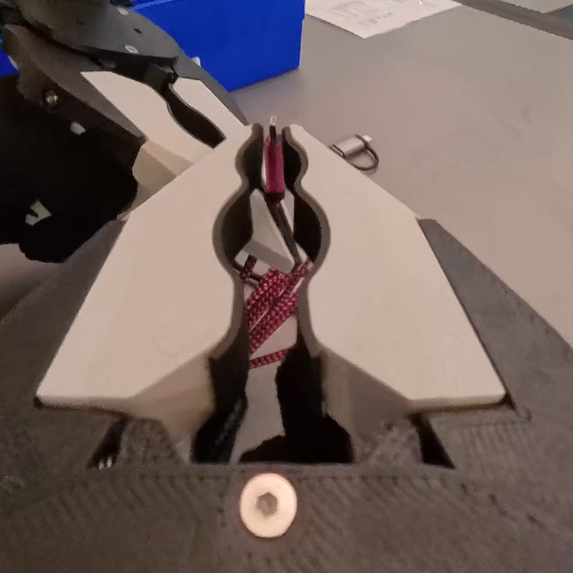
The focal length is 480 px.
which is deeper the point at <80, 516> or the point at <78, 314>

Looks like the point at <78, 314>.

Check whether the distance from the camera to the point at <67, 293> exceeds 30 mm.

yep

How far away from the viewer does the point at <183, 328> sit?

Estimated at 76 mm.

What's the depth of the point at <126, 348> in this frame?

Looks like 73 mm.

